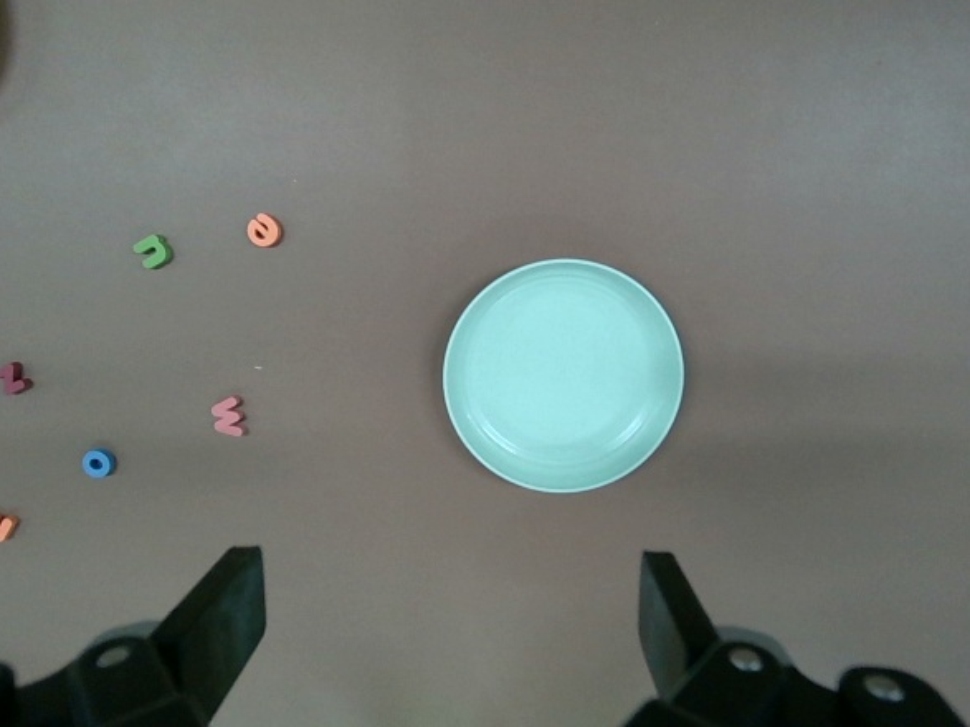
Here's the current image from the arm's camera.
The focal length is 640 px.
**How far should the hand move laterally to line up with the round mint-green plate at (564, 359)? I need it in cm.**
6.9 centimetres right

**What's the z-distance of the round mint-green plate at (564, 359) from the camera? I need it in cm.**
about 54.5 centimetres

